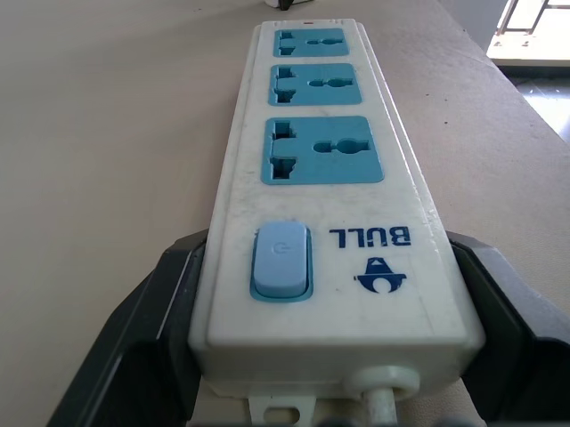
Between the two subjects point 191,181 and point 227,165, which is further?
point 191,181

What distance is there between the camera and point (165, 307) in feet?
0.21

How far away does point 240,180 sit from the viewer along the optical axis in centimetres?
9.5

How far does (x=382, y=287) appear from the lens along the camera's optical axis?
0.225ft

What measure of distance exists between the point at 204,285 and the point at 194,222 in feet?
0.17

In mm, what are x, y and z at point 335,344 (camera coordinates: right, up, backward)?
(9, -23, -61)

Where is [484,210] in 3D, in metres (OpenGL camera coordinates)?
(0.072, 0.002, -0.127)

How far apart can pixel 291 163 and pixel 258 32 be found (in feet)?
0.35

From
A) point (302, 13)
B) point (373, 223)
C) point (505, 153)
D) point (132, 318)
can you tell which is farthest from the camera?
point (302, 13)

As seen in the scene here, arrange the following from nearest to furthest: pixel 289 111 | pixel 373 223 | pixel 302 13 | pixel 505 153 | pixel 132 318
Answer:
pixel 132 318, pixel 373 223, pixel 289 111, pixel 505 153, pixel 302 13

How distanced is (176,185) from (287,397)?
8.6 centimetres

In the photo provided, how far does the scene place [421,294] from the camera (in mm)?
70

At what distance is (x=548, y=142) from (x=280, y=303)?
155 millimetres

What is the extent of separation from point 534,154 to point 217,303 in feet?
0.50

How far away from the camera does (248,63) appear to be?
0.496 ft

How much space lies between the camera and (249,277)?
73 millimetres

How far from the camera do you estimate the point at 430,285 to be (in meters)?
0.07

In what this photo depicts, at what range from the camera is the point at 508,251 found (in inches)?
4.48

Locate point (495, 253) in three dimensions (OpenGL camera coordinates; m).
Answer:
(0.045, -0.008, -0.075)

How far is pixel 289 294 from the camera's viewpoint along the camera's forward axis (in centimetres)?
6.9

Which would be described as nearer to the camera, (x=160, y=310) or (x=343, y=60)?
(x=160, y=310)

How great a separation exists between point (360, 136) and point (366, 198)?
0.090ft

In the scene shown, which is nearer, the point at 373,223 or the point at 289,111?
the point at 373,223
